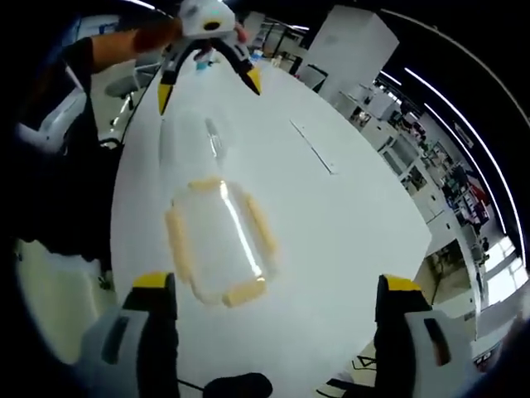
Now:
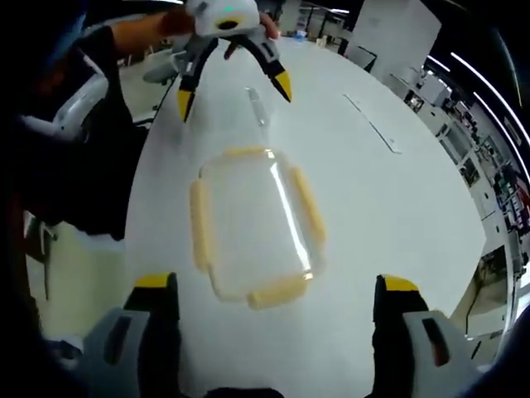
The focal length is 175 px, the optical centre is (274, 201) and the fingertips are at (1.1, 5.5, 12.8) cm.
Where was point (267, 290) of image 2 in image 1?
[237, 291]
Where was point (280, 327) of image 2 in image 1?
[251, 320]
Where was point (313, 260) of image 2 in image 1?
[266, 267]
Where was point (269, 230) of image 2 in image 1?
[230, 245]
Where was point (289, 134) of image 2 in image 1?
[241, 165]
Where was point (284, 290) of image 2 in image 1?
[248, 291]
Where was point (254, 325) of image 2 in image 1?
[231, 320]
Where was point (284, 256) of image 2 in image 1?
[244, 264]
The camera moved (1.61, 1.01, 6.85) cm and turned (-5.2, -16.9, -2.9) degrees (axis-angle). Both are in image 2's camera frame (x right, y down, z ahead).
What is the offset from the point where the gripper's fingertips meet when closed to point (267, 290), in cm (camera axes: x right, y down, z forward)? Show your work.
Match in image 1: (237, 291)
Lens distortion: too large to triangulate
Depth by eye: about 18.3 cm
Right of the camera: about -0.7 cm
Down from the camera: about 10.3 cm
Offset = (right, down, depth) - fingertips = (-0.7, 10.3, 18.3) - (1.1, 5.5, 12.8) = (-1.8, 4.8, 5.5) cm
Between the fingers? no
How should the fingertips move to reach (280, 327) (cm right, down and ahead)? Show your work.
Match in image 1: (251, 320)
Lens distortion: large, but it mostly cancels out here
Without the rotation = (251, 320) rotated by (5.2, 16.9, 2.9) degrees = (298, 298)
Parallax in y = 298 - 327 = -29 px
Pixels from centre = 298 - 201 = 97 px
Depth = (focal length * move down - pixels from centre * move ahead) / parallax = (175 * 1.01 - 97 * 6.85) / (-29) = (176.75 - 664.45) / (-29) = -487.7 / (-29) = 16.8 cm
Right of the camera: about 0.7 cm
Down from the camera: about 14.9 cm
Offset = (right, down, depth) - fingertips = (0.7, 14.9, 16.8) - (1.1, 5.5, 12.8) = (-0.4, 9.4, 4.0) cm
Between the fingers? no
